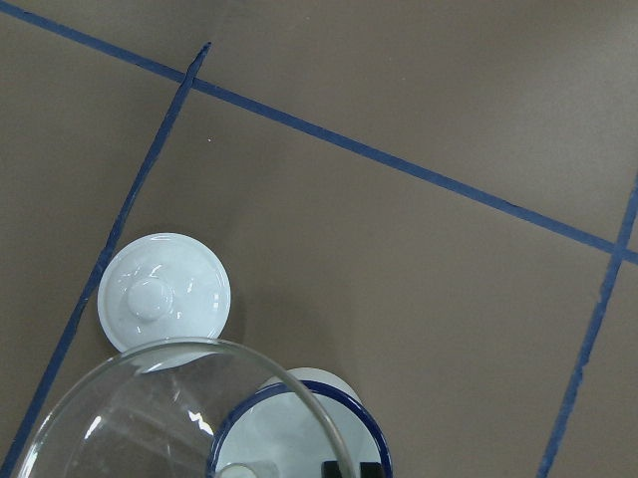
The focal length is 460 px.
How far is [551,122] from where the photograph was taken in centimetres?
40.1

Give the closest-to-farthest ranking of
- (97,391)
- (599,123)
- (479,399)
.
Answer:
(97,391)
(479,399)
(599,123)

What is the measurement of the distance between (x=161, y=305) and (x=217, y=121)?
0.542 ft

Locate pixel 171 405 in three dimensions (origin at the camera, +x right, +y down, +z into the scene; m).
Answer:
(-0.073, 0.082, 0.230)

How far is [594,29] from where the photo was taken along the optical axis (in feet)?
1.348

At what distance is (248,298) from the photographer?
0.389 metres

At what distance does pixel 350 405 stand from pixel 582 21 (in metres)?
0.391

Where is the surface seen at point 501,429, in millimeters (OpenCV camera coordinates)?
(147, 152, 371)

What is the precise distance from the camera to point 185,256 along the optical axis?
1.239 feet

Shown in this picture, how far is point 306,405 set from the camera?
0.811 feet

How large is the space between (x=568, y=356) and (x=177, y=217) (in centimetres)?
34.5

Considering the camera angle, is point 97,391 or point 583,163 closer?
point 97,391

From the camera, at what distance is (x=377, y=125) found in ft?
1.325

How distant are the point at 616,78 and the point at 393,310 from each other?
0.284 m

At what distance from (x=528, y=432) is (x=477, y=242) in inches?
6.22

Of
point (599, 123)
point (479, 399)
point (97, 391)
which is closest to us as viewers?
point (97, 391)

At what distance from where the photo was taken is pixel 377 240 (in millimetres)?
392

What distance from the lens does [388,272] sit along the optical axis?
1.275 feet

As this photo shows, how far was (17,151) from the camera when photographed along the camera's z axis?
0.408 metres

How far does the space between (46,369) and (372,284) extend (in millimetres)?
281

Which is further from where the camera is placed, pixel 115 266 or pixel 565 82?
pixel 565 82

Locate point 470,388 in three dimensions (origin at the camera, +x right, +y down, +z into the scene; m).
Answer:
(0.123, 0.120, 0.375)

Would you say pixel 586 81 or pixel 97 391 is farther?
pixel 586 81
